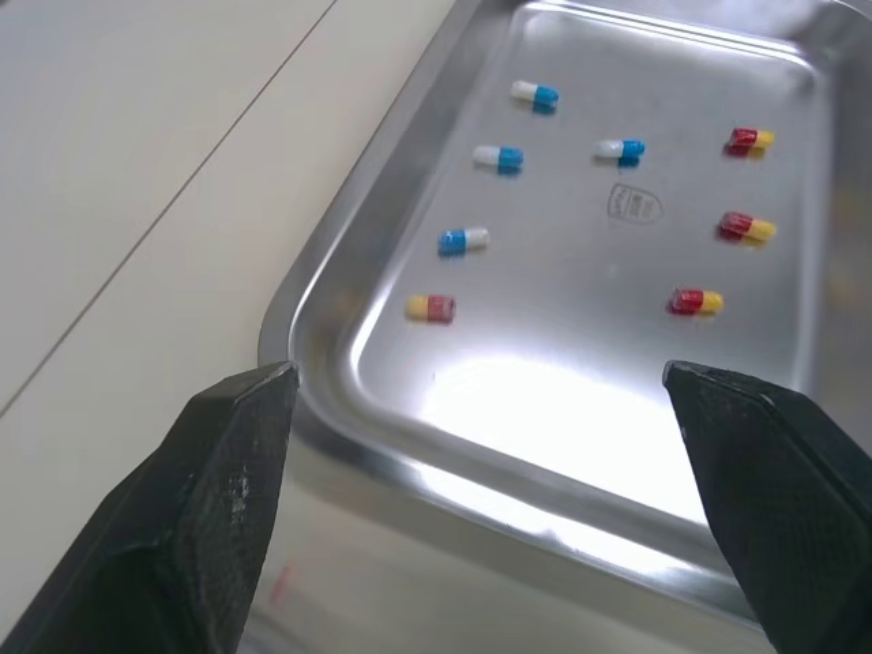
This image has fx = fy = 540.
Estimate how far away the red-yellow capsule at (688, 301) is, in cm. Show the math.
True span ≈ 2.0 cm
Opposite edges: (671, 301), (722, 301)
Span in pixels = 722 - 671 = 51 px
Distance = focal length · true span / span in pixels = 540 · 2.0 / 51 = 21.2 cm
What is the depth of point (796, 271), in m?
0.21
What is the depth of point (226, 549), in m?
0.07
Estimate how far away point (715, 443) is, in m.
0.09
